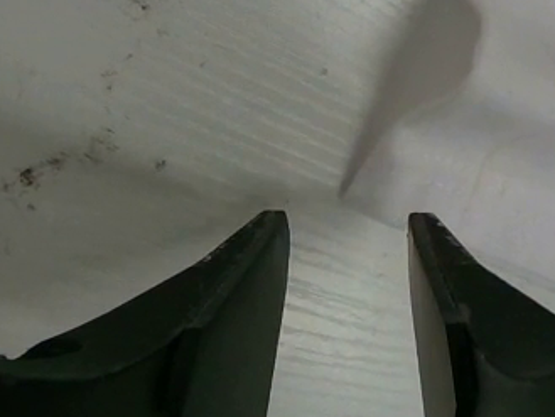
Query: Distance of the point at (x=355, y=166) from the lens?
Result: 6 inches, roughly.
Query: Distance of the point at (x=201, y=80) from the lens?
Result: 6 inches, roughly.
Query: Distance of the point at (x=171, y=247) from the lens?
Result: 6 inches, roughly.
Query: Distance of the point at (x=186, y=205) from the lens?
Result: 6 inches, roughly.
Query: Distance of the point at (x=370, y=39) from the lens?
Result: 6 inches, roughly.
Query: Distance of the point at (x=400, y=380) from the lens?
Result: 7 inches, roughly.
